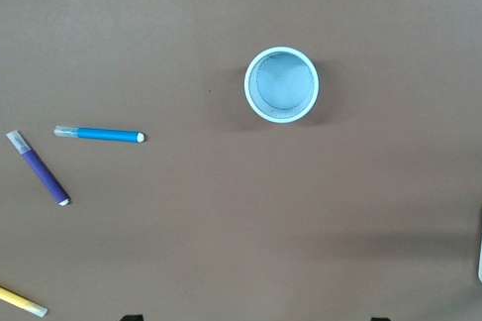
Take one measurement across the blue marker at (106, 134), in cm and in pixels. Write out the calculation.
Physical span ≈ 14.2 cm
Opposite edges: (53, 130), (143, 137)
Apparent span = √((143 - 53)² + (137 - 130)²) = 90 px
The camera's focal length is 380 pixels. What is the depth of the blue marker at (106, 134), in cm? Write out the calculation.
Distance from the camera = focal length × physical span / apparent span = 380 × 14.2 / 90 = 60.0 cm
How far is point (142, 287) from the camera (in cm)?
67.1
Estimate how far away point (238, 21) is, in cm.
53.4
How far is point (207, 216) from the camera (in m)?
0.626
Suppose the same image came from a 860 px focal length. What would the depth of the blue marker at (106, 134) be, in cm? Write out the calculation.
Distance from the camera = focal length × physical span / apparent span = 860 × 14.2 / 90 = 135.7 cm
